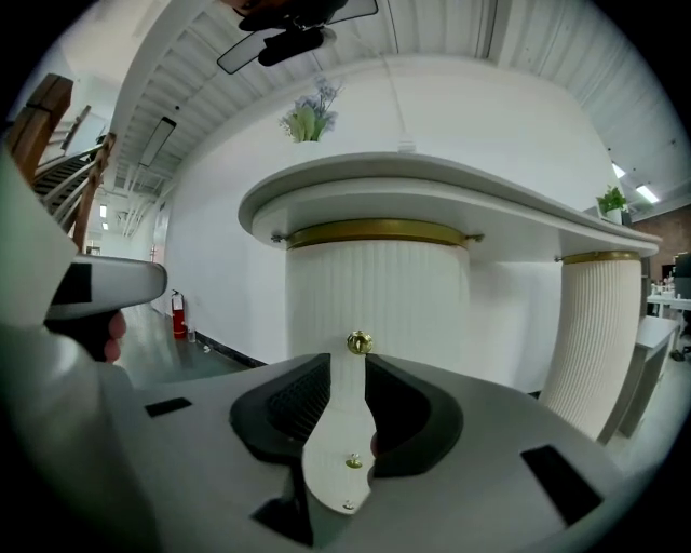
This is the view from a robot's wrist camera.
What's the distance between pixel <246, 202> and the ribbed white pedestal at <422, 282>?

24 centimetres

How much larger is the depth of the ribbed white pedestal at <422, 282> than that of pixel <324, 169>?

5 centimetres

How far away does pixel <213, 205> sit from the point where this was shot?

115 centimetres

